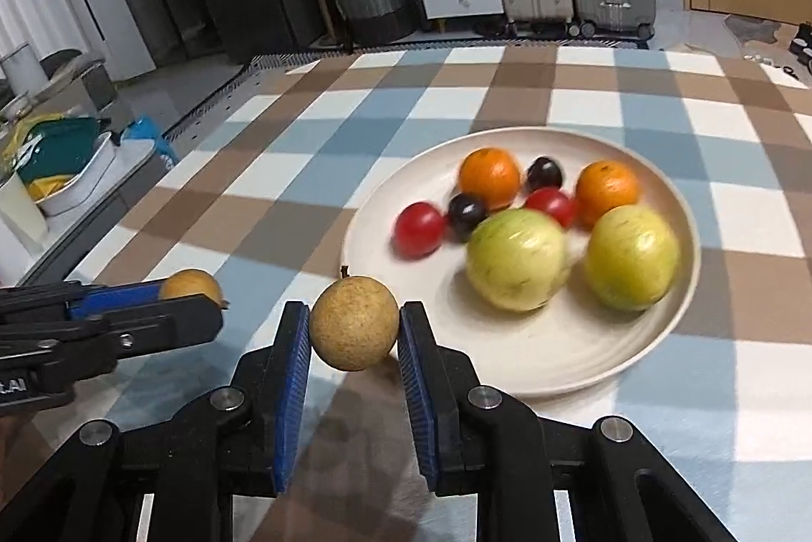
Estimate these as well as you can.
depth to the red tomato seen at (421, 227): 278 millimeters
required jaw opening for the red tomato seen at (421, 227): 38 millimeters
